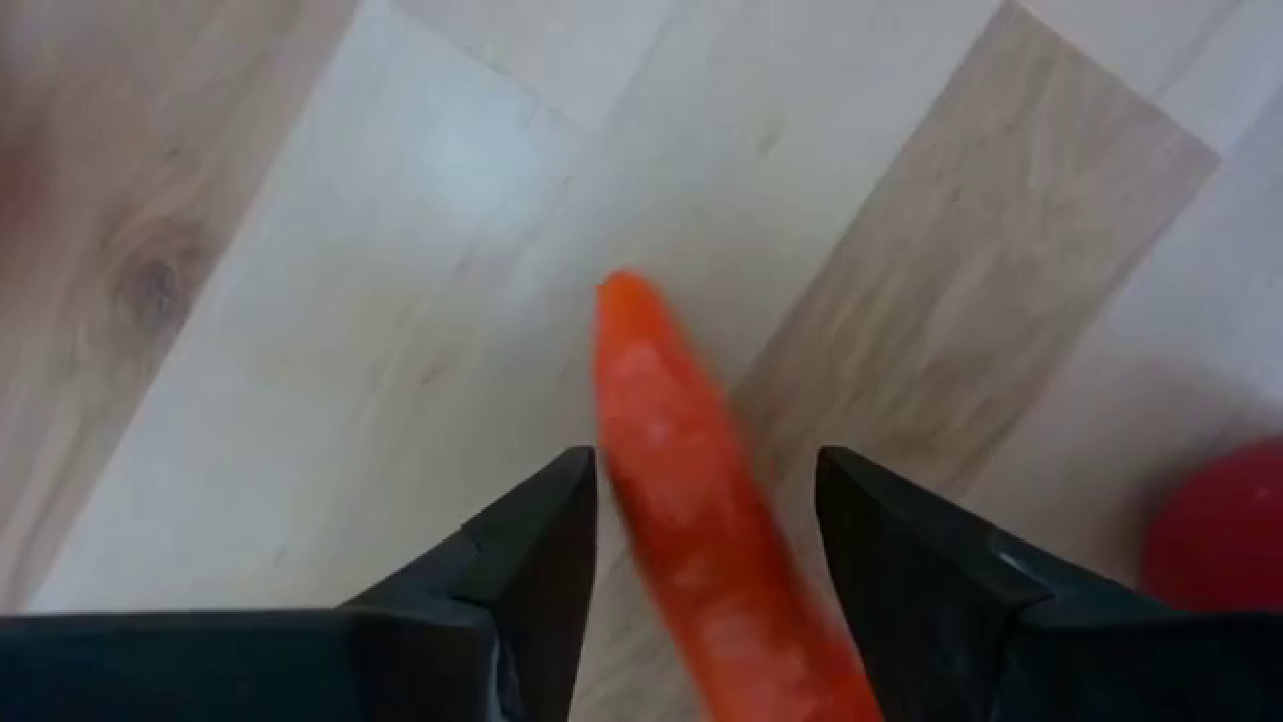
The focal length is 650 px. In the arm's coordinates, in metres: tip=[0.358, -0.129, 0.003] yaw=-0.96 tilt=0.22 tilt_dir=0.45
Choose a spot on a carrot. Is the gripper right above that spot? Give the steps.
Carrot: pixel (692, 524)
Going straight down, the gripper lands at: (707, 480)
Error right in the picture ≈ -0.004 m
Error up in the picture ≈ -0.004 m
Picture right, in the arm's axes = (cos(yaw), sin(yaw)) = (cos(-0.96), sin(-0.96)) = (0.574, -0.819)
Picture up, in the arm's axes = (-sin(yaw), cos(yaw)) = (0.819, 0.574)
Move = error right · picture right + error up · picture up = -0.004 · (0.574, -0.819) + (-0.004) · (0.819, 0.574) = (-0.006, 0.001) m
Target = tip + move = (0.358, -0.129) + (-0.006, 0.001) = (0.352, -0.128) m
Distance to move = √((-0.006)² + 0.001²) = 0.006 m
Lined up (within 0.02 m)? 0.006 < 0.02, so yes
